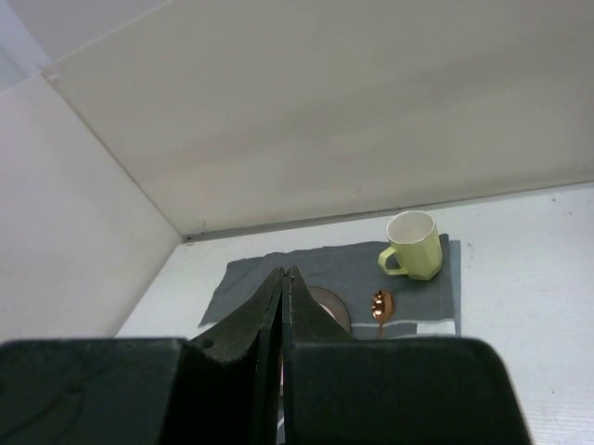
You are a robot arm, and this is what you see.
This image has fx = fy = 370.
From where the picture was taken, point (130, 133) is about 95 centimeters away.
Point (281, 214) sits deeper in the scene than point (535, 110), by 35 centimeters.
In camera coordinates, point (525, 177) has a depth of 73 centimeters.
